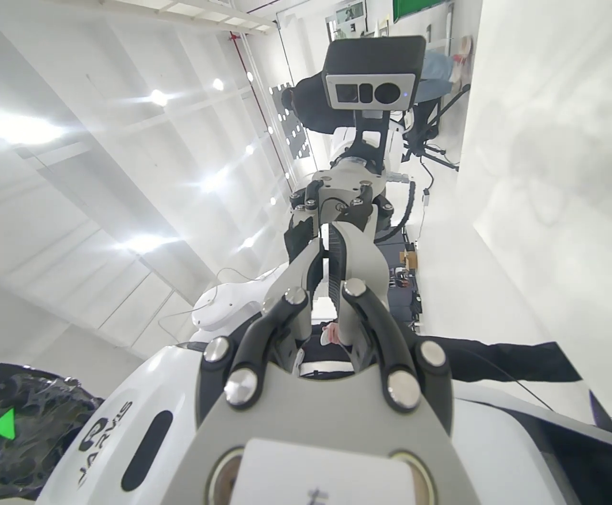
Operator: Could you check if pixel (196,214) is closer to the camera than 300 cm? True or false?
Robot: false
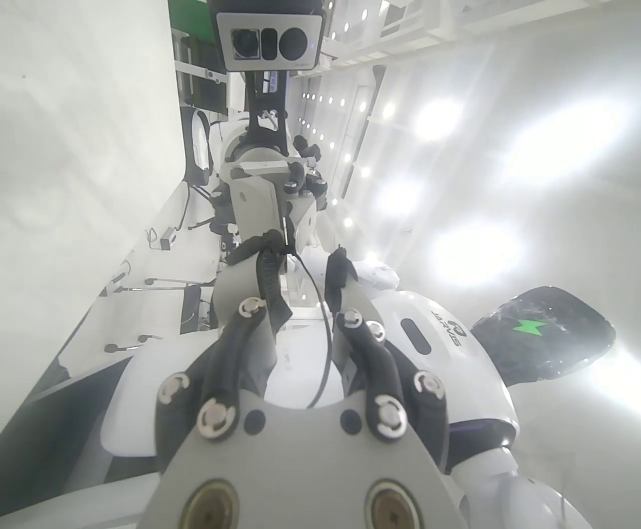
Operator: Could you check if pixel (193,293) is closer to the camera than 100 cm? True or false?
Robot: false
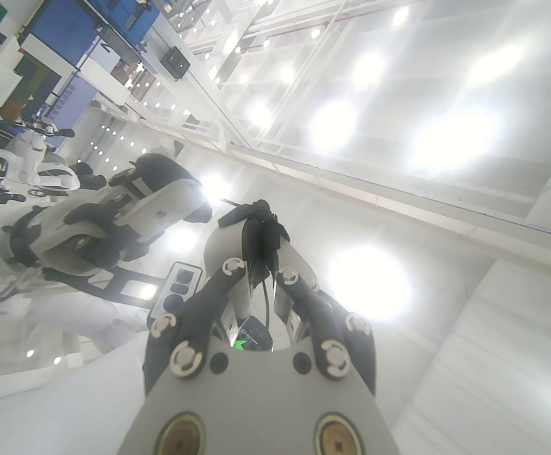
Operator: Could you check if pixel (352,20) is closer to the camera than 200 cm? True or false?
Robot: false
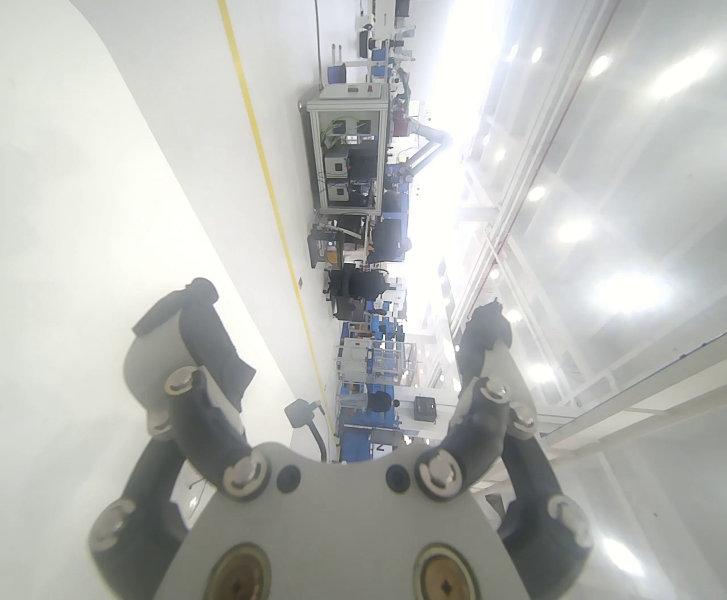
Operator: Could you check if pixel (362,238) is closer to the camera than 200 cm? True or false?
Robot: false
